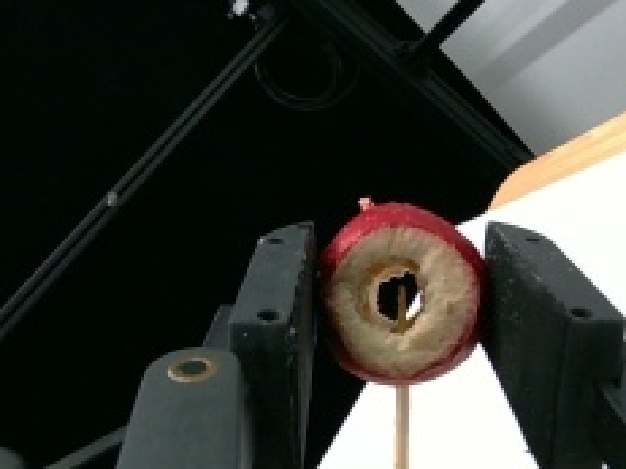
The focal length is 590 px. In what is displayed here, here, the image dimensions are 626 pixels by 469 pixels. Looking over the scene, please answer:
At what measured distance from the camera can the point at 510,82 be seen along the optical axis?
66.84 inches

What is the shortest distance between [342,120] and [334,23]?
0.815 feet

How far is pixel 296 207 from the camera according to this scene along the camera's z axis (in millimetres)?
1447

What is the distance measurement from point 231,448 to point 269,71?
1.51 meters

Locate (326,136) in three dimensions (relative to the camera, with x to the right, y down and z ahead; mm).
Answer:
(37, -251, 1519)

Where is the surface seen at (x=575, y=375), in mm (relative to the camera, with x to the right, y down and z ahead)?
(32, 17, 69)

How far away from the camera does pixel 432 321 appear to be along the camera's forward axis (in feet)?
0.29

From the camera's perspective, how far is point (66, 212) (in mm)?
1255

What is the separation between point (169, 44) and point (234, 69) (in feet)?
0.52

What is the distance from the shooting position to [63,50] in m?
1.32

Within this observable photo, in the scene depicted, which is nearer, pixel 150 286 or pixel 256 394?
pixel 256 394

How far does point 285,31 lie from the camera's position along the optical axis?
1.51 m

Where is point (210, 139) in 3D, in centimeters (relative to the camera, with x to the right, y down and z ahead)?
(-23.9, -22.3, 140.1)

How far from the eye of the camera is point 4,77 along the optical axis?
4.139 ft

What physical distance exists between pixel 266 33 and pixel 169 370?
59.25 inches

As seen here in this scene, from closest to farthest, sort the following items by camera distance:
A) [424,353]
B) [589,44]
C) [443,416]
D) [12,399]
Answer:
[424,353], [443,416], [12,399], [589,44]

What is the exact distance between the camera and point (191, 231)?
1.35 metres

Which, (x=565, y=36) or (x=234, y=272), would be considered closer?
(x=234, y=272)

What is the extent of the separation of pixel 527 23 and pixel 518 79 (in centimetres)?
17.5

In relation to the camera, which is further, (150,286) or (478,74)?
(478,74)

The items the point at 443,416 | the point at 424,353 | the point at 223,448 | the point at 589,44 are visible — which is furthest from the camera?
the point at 589,44

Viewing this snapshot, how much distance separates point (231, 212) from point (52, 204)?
14.78 inches

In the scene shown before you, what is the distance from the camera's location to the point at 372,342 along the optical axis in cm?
8.8
